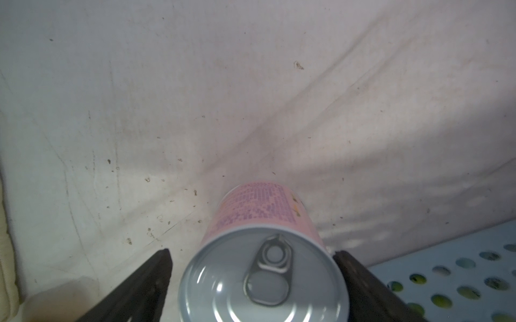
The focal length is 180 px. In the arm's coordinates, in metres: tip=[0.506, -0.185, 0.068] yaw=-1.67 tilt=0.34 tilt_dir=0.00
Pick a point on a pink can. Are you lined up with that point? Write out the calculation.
Pink can: at (262, 272)
Where the gripper would land: (253, 260)
Gap right in the image: about 0.004 m
Gap up in the image: about 0.005 m, ignoring height (the point only appears below the landing spot because of the viewpoint)
Image right, in the arm's axes = (cos(yaw), sin(yaw)) = (cos(-1.67), sin(-1.67)) = (-0.099, -0.995)
Image up, in the arm's axes = (-sin(yaw), cos(yaw)) = (0.995, -0.099)
Move = gap right * image right + gap up * image up = 0.004 * (-0.099, -0.995) + 0.005 * (0.995, -0.099) = (0.005, -0.004) m
Goal = tip + move = (0.506, -0.185) + (0.005, -0.004) = (0.511, -0.189) m
Length of the move = sqrt(0.005^2 + (-0.004)^2) = 0.006 m
Lined up (within 0.02 m)? 0.006 < 0.02, so yes
